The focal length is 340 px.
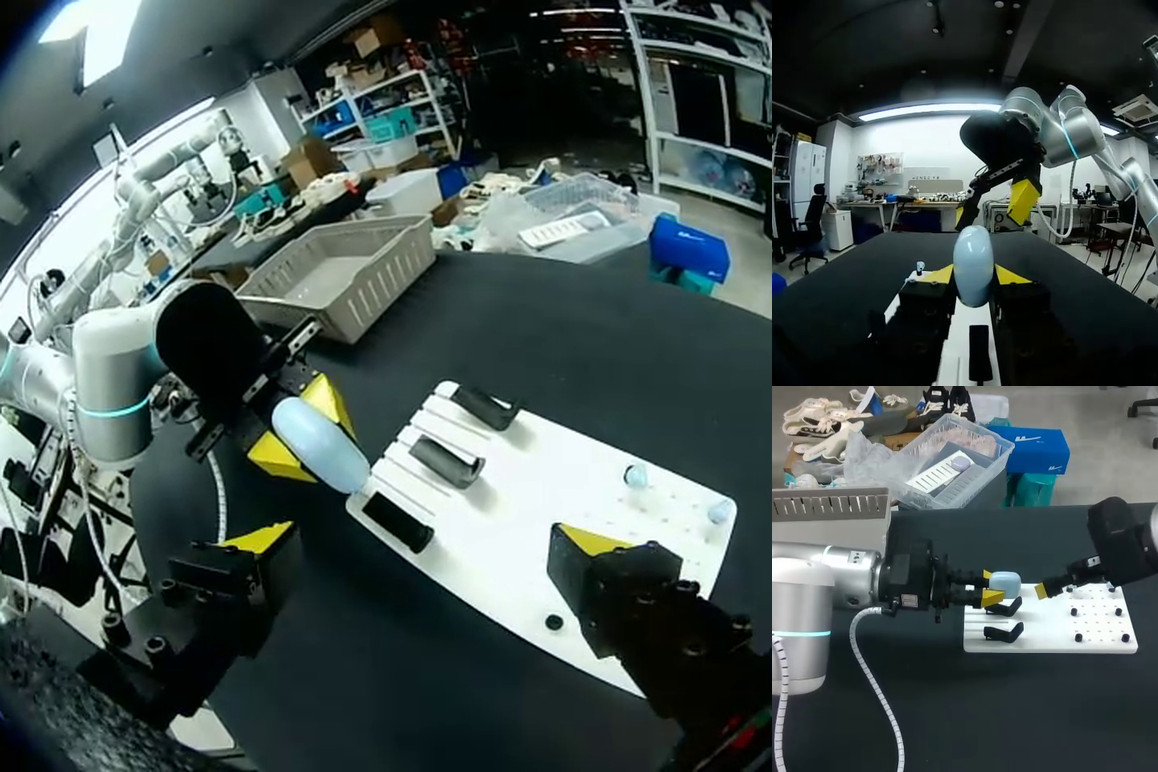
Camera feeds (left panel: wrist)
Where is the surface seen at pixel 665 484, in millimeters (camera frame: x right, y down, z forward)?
(204, 72, 179)

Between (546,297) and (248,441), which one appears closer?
(248,441)

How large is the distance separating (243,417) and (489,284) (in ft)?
1.190

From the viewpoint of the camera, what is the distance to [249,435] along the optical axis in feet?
0.614

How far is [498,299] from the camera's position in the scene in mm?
404

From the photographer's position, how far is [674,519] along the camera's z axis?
16.1cm

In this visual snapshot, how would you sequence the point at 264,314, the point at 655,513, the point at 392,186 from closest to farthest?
the point at 655,513 < the point at 264,314 < the point at 392,186

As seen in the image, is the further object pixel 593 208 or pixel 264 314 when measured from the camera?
pixel 593 208

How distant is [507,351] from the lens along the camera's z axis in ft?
1.121

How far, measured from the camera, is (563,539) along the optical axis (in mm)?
87

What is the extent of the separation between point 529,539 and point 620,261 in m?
0.675

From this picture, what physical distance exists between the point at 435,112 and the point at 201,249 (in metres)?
2.551

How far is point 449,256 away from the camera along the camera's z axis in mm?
525

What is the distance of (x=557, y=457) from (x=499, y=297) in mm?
239

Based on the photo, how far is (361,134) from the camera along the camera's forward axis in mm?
3369

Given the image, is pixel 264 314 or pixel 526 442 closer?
pixel 526 442

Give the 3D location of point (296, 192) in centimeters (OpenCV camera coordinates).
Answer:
(-104.0, -214.2, 323.7)

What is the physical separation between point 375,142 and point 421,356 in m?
2.793

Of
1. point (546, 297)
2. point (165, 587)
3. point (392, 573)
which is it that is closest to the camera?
point (165, 587)

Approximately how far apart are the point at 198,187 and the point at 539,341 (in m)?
2.086

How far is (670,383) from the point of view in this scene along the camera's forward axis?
0.233 meters

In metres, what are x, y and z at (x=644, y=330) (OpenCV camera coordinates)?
(0.271, -0.064, 0.281)

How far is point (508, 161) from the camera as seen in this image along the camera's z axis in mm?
3030
